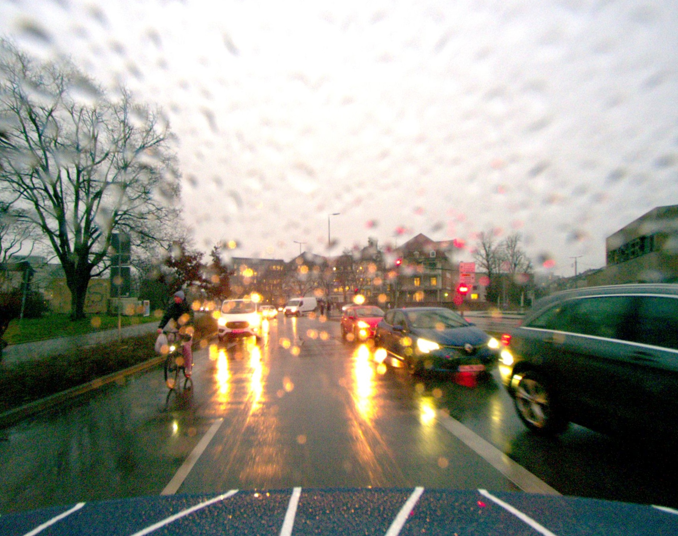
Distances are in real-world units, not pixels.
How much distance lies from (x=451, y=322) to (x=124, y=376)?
7.91 meters

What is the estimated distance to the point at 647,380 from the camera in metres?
3.01

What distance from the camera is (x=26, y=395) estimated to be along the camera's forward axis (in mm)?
5548

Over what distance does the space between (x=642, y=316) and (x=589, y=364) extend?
0.59 metres

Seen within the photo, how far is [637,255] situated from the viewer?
30900 mm

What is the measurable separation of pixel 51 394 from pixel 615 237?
43.1 meters

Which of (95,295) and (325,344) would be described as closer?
(325,344)

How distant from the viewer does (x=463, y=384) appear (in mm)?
6930

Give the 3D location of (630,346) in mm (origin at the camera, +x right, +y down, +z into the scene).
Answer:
(2321, 651, 3167)

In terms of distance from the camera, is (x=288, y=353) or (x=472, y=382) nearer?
(x=472, y=382)

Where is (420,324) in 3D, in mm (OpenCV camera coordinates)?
(2177, 1596, 10292)

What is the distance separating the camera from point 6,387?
18.7ft

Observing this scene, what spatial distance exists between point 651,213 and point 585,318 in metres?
30.9

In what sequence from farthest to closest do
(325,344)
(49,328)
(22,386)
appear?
1. (49,328)
2. (325,344)
3. (22,386)

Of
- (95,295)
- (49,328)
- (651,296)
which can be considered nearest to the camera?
(49,328)

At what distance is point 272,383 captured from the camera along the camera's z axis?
7.68 m

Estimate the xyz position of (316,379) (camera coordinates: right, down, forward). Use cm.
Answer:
(-55, 252, 797)

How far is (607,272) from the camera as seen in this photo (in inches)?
1536

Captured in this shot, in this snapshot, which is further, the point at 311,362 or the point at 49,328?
the point at 49,328

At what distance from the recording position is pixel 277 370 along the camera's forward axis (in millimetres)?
9190

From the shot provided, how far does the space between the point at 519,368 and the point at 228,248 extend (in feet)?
82.8

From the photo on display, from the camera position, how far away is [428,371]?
7115 mm

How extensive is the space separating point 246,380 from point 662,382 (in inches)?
277
